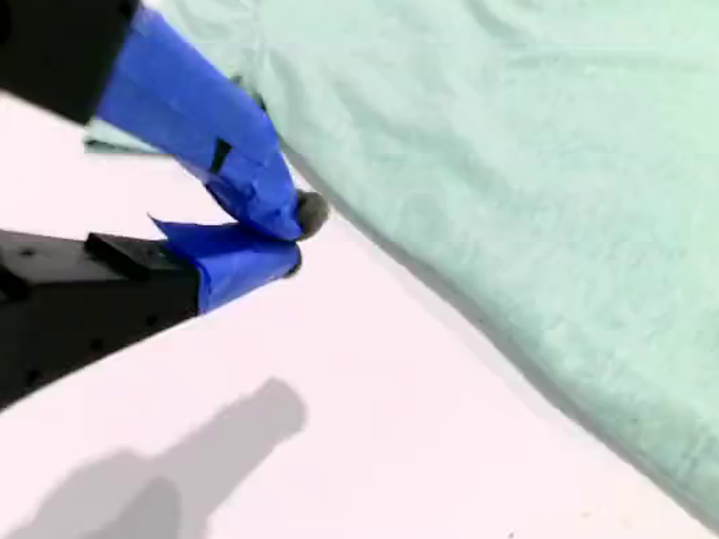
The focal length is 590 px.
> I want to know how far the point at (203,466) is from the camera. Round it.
6 inches
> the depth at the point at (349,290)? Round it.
7 inches
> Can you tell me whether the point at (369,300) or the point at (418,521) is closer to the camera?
The point at (418,521)
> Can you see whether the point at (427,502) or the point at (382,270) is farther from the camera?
The point at (382,270)
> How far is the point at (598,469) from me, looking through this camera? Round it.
5 inches
